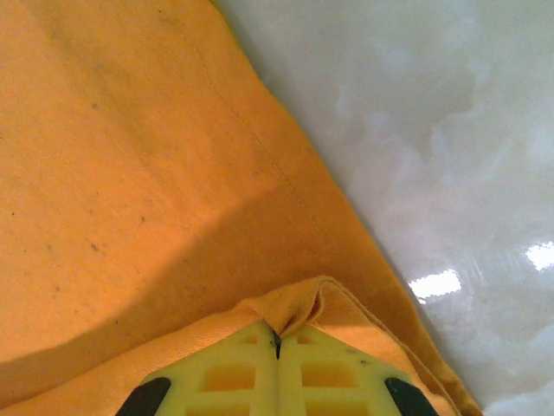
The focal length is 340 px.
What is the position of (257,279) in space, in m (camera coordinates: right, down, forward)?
(-0.007, 0.026, 0.129)

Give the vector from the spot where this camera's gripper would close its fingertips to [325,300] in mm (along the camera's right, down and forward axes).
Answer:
(14, -7, 14)

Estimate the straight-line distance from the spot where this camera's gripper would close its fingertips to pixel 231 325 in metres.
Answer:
0.045

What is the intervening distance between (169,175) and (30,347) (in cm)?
13.7

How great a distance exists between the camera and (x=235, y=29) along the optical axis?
99 millimetres

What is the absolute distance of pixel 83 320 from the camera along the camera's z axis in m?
0.166

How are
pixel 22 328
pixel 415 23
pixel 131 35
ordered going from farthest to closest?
pixel 22 328, pixel 131 35, pixel 415 23

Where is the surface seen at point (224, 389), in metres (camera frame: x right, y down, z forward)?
(-0.011, 0.037, 0.070)

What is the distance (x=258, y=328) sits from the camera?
0.085 metres

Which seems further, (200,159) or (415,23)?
(200,159)

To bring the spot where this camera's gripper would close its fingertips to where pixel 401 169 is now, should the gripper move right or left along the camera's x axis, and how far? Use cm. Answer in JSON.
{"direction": "right", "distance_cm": 3.7}

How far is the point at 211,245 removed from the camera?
13.1 cm

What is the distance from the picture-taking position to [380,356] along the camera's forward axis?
4.44 inches

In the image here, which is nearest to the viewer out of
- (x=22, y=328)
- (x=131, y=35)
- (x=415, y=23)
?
(x=415, y=23)

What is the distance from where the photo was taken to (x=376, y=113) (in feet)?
0.321

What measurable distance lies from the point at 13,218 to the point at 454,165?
7.01 inches

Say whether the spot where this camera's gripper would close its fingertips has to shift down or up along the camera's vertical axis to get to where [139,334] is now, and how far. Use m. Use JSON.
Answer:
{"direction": "down", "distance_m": 0.023}

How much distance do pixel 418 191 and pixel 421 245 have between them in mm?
19

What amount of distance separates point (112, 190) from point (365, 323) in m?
0.107

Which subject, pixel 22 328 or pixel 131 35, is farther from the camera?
pixel 22 328

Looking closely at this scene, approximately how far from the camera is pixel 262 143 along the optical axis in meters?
0.111

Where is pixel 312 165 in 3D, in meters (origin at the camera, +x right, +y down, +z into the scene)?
(0.011, -0.015, 0.109)

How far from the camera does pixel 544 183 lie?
0.094 meters

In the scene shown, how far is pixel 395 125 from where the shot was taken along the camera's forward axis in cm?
9.8

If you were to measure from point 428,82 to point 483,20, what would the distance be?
0.018m

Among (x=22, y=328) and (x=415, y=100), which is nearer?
(x=415, y=100)
